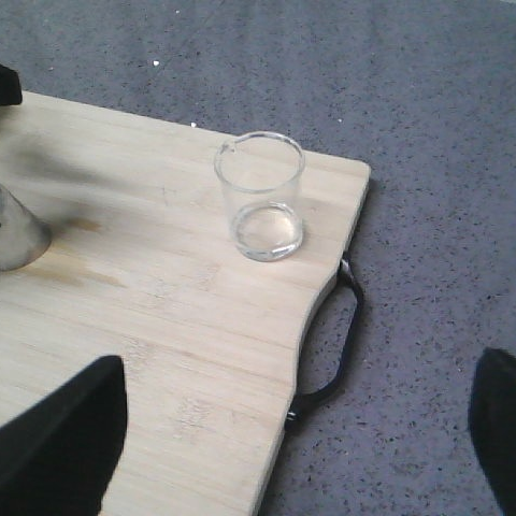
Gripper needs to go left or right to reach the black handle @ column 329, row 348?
Right
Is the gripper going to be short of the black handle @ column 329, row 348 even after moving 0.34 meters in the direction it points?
No
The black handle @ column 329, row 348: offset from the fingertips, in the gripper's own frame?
Right: 0.015 meters, down: 0.086 meters, forward: 0.157 meters
